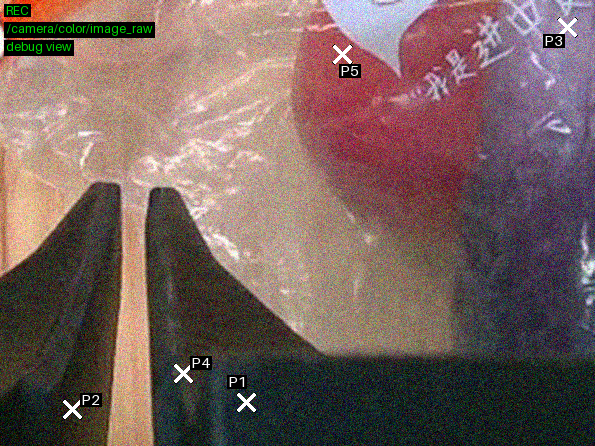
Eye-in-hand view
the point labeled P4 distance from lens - 0.074 metres
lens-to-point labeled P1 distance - 0.035 metres
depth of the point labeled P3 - 0.157 metres
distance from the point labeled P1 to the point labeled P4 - 0.040 metres
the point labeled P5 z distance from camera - 0.180 metres
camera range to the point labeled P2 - 0.089 metres
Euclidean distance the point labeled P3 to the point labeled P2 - 0.111 metres
